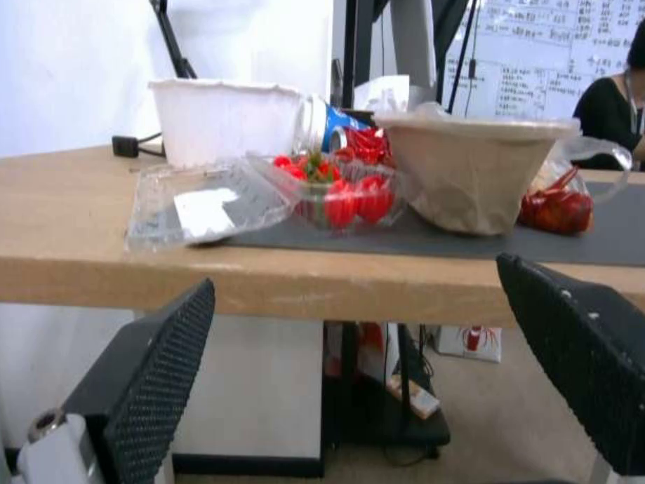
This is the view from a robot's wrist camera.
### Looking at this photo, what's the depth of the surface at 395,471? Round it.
approximately 41in

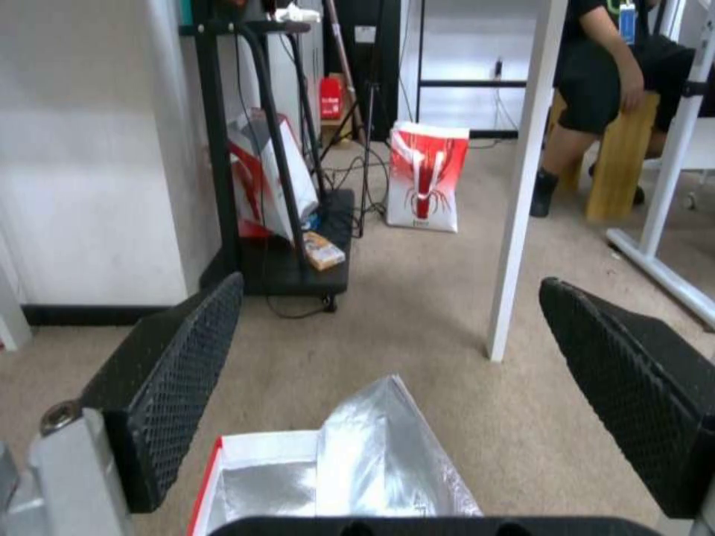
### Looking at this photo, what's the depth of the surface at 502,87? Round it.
approximately 100in

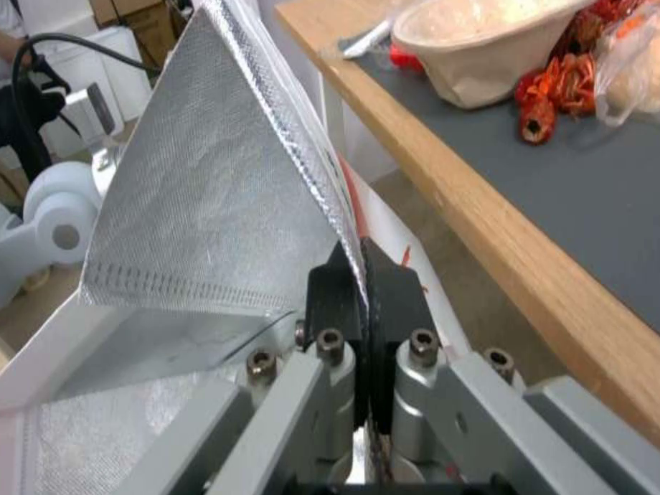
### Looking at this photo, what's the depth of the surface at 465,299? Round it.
approximately 44in

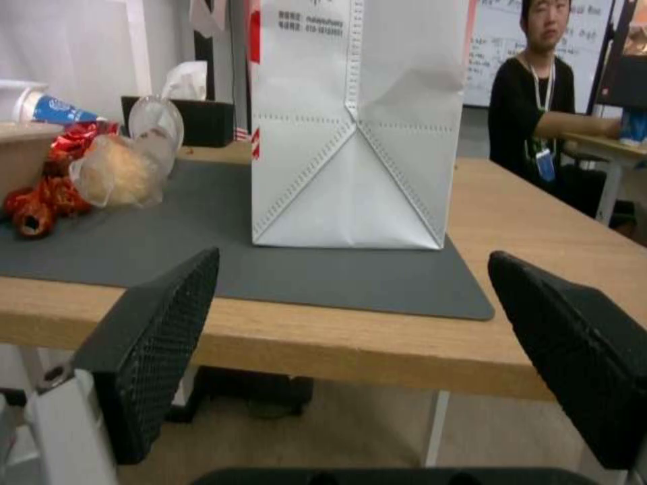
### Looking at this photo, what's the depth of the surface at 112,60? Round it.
approximately 30in

